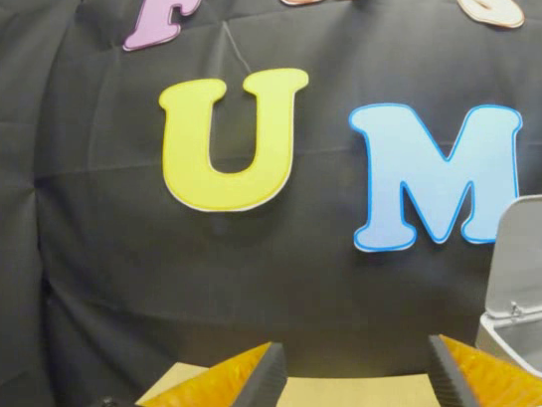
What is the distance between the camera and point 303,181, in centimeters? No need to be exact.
64

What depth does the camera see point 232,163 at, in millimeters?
669

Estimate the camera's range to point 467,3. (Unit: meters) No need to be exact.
0.50

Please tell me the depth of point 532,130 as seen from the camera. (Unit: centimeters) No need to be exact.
50

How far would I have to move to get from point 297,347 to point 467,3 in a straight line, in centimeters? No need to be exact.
100

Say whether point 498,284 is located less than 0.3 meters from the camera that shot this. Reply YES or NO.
NO.

